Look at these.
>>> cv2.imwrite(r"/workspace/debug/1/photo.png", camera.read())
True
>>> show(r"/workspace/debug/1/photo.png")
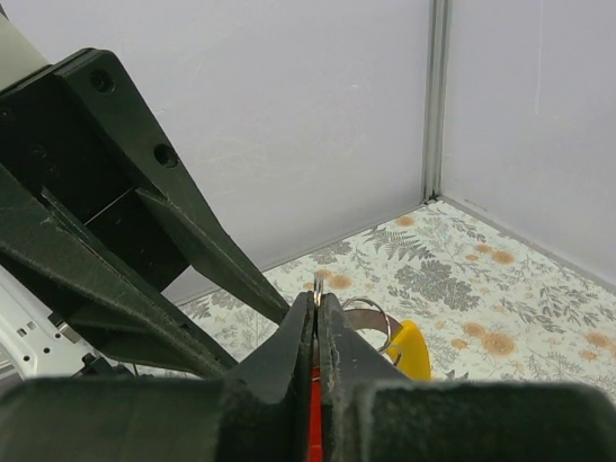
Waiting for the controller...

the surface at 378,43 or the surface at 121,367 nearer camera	the surface at 121,367
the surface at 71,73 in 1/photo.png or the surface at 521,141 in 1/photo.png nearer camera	the surface at 71,73 in 1/photo.png
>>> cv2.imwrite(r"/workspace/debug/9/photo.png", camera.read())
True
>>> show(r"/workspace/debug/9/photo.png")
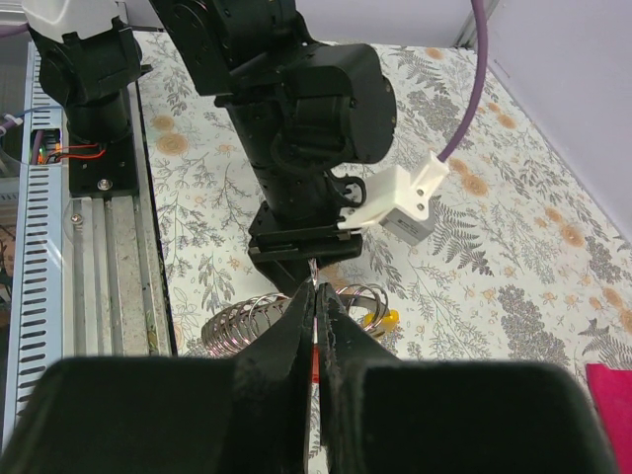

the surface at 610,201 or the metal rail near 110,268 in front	the metal rail near 110,268
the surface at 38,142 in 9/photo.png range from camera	18 inches
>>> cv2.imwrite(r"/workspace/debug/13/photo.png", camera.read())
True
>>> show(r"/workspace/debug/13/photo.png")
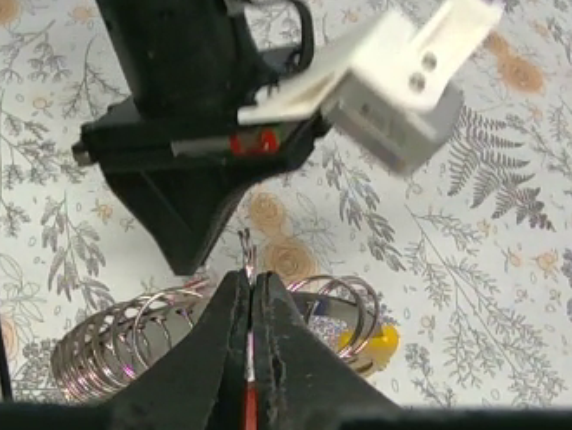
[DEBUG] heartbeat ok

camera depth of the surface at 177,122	10 inches
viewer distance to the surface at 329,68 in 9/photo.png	8 inches
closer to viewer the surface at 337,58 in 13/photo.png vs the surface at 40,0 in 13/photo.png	the surface at 337,58 in 13/photo.png
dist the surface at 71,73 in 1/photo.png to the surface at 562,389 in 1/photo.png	7 inches
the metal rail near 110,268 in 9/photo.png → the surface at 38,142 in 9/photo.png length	8 inches
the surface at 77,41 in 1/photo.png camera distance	24 inches
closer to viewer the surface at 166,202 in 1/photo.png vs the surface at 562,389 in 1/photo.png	the surface at 562,389 in 1/photo.png
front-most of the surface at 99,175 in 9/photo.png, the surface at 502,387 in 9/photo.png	the surface at 502,387 in 9/photo.png
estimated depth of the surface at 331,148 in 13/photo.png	20 inches
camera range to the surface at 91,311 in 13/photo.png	16 inches
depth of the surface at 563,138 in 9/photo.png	29 inches
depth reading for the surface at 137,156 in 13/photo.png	11 inches
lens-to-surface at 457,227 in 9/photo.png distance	22 inches
